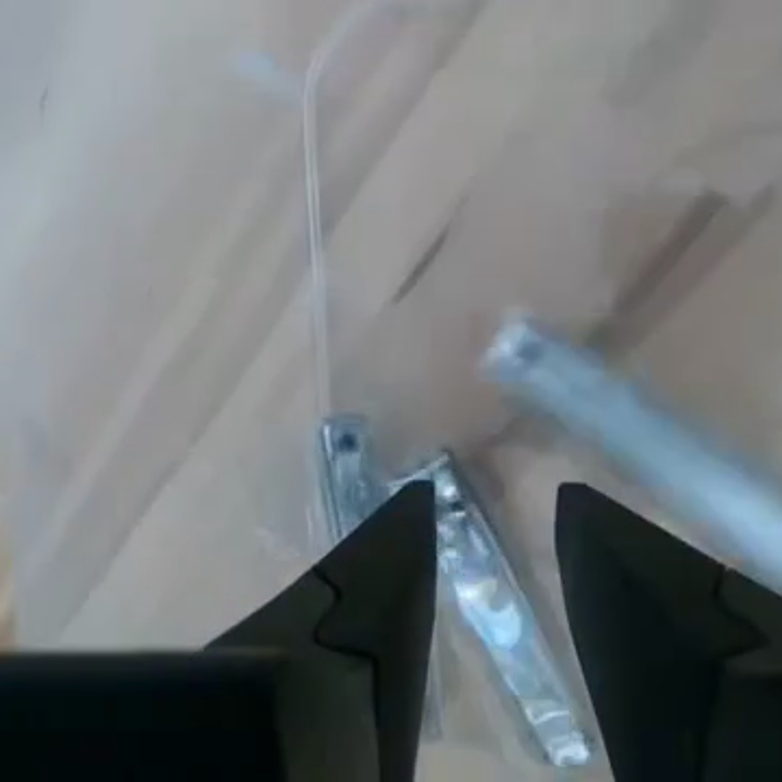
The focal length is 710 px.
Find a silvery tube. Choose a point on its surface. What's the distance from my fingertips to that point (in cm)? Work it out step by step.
Where the fingertips would meet: pixel (501, 521), depth ≈ 11.0 cm
Silvery tube: pixel (670, 470), depth ≈ 14.7 cm
Ahead = object depth − fingertip depth = 14.7 − 11.0 = 3.7 cm
Right of the fingertips ≈ 3.9 cm
Down from the fingertips ≈ -0.4 cm
Total distance = √(ahead² + right² + down²) = √(3.7² + 3.9² + (-0.4)²) = 5.4 cm
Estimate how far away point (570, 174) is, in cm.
14.3
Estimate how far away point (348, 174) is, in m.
0.156
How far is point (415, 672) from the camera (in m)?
0.084
